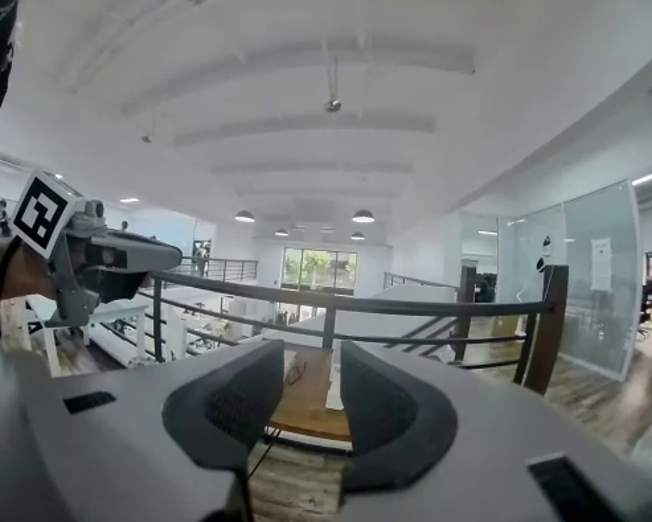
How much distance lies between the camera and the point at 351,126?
129.16 inches

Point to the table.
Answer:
(306, 395)

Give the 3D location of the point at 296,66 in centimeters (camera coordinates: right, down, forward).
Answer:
(-33.4, -248.1, 186.3)

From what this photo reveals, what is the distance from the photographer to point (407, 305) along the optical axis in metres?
1.125

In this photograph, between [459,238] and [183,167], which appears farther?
[183,167]

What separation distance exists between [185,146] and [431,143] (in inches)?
226.09

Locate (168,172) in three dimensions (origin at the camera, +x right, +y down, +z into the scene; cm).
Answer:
(-483.3, -266.9, 472.0)

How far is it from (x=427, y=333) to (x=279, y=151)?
15.701ft

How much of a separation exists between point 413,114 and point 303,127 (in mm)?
2060

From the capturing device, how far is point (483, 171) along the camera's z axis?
1873 millimetres

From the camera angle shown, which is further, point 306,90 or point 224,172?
point 224,172

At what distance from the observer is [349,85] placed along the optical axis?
2351mm

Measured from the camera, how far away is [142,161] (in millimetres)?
4007

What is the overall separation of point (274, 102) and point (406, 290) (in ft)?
12.158

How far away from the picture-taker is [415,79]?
6.759ft

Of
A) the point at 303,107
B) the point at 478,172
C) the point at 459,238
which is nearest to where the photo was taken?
the point at 478,172

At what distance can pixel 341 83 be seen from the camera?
2.331m

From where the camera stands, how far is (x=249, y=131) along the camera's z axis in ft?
11.457
